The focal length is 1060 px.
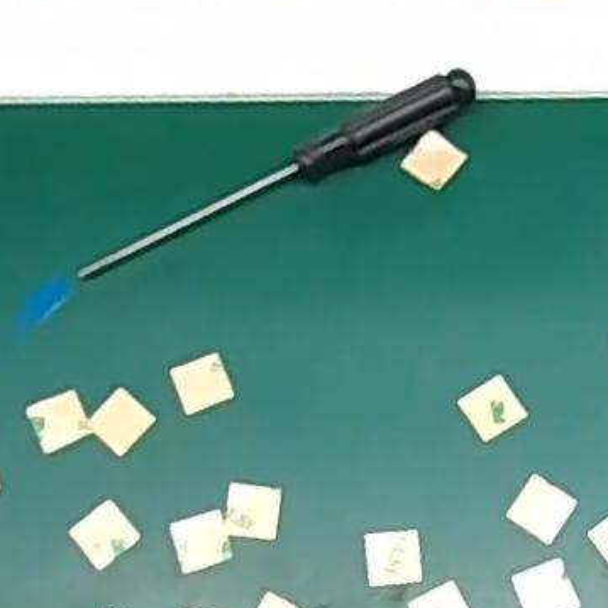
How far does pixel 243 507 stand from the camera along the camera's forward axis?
1.023ft

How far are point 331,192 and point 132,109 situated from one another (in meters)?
0.069

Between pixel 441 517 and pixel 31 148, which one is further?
pixel 31 148

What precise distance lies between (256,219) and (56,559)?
121 millimetres

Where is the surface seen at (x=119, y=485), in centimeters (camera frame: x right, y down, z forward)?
(-5.5, 5.4, 31.8)

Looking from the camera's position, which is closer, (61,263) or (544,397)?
(544,397)

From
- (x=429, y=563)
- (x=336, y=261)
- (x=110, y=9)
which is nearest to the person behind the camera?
(x=429, y=563)

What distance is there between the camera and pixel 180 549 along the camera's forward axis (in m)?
0.309

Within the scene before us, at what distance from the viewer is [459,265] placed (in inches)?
13.11

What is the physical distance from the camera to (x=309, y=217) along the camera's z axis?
343 millimetres

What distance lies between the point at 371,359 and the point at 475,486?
1.99 inches

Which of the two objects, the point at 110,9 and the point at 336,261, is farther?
the point at 110,9

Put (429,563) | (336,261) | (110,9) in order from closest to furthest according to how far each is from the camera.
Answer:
(429,563) → (336,261) → (110,9)

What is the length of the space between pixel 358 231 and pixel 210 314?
0.173 ft

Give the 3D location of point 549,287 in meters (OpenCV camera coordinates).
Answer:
(0.076, -0.005, 0.327)

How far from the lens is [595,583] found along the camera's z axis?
0.293 meters

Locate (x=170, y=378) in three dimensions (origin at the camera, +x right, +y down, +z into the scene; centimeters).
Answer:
(-4.0, 2.3, 32.7)

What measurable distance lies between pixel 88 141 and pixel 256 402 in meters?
0.103

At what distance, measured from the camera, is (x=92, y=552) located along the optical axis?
1.018 ft

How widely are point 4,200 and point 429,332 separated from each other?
5.59 inches

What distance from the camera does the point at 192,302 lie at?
33.8cm

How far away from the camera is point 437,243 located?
1.103ft

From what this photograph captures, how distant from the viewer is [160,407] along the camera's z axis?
0.326 m
